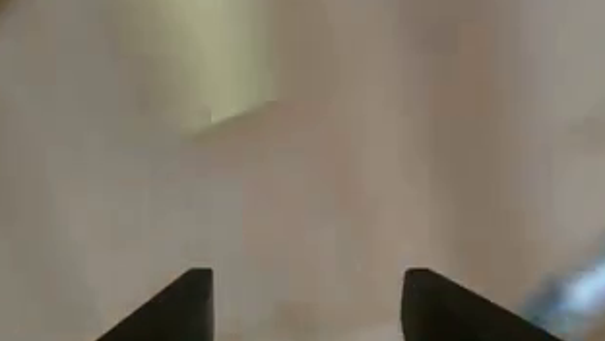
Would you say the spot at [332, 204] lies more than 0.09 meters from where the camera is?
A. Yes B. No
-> A.
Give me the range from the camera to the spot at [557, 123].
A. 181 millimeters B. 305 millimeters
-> A.
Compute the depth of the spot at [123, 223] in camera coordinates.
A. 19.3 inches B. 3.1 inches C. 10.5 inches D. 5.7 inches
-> D.
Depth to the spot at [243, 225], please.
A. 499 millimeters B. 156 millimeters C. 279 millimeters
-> B.
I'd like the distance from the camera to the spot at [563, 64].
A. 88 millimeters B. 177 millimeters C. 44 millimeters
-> B.
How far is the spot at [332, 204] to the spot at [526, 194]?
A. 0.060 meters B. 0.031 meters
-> A.
